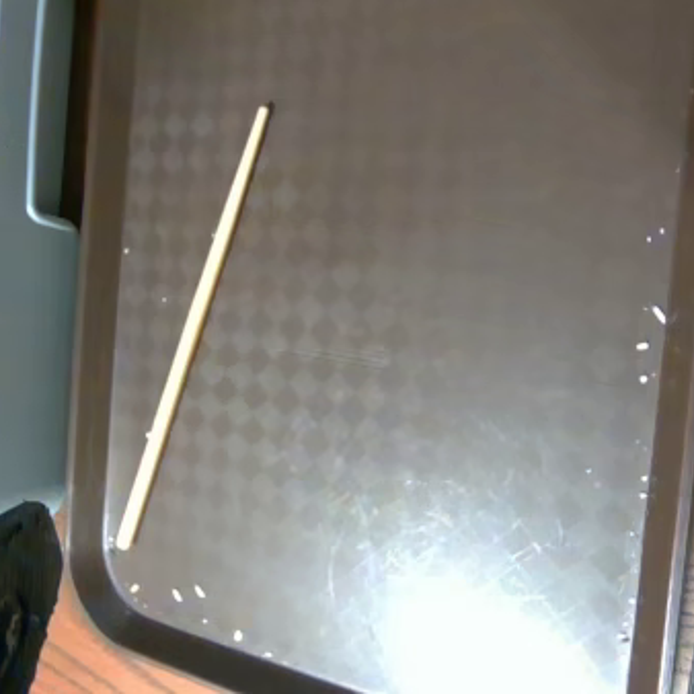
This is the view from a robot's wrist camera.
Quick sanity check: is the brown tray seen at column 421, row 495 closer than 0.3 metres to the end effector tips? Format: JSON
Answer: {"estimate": true}
